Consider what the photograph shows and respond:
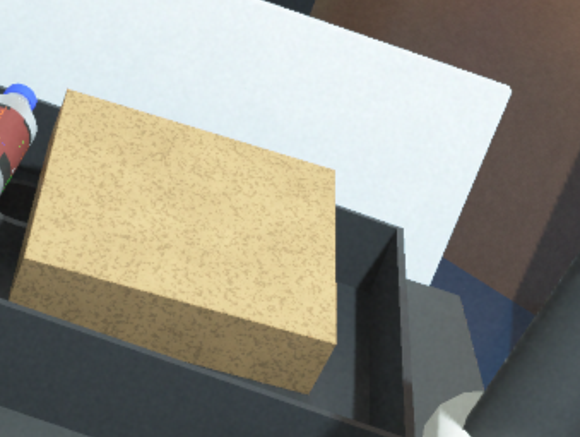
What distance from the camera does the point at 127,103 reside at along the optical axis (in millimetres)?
1566

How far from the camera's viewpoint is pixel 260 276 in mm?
1151

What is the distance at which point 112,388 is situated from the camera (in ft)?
3.26

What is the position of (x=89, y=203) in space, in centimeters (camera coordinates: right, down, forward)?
(-16.0, -1.3, 114.2)

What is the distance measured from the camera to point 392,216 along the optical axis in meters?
1.62

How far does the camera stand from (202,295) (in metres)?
1.11

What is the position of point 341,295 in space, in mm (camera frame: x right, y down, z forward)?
(49, 73, 1360)

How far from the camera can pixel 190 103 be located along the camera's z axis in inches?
61.67

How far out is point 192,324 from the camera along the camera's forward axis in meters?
1.11

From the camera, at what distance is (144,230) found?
44.95 inches

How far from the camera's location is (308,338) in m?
1.12

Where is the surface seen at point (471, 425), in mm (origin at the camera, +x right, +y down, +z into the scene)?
(105, 120, 834)
